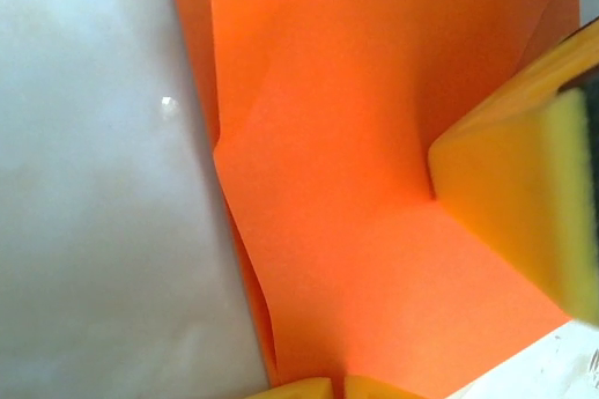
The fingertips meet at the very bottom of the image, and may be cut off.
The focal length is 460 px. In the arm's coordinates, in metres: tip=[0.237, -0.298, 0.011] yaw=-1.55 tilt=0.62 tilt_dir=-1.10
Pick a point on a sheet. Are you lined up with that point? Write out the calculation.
Sheet: at (337, 215)
Going straight down, the gripper lands at: (329, 393)
Offset right in the picture ≈ 0.001 m
Offset up in the picture ≈ 0.038 m
Picture right, in the arm's axes = (cos(yaw), sin(yaw)) = (cos(-1.55), sin(-1.55)) = (0.021, -1.000)
Picture up, in the arm's axes = (-sin(yaw), cos(yaw)) = (1.000, 0.021)
Move = offset right × picture right + offset up × picture up = 0.001 × (0.021, -1.000) + 0.038 × (1.000, 0.021) = (0.038, 0.000) m
Target = tip + move = (0.237, -0.298) + (0.038, 0.000) = (0.275, -0.298) m
Length of the move = √(0.038² + 0.000²) = 0.038 m
Lined up (within 0.02 m)? 0.038 ≥ 0.02, so no
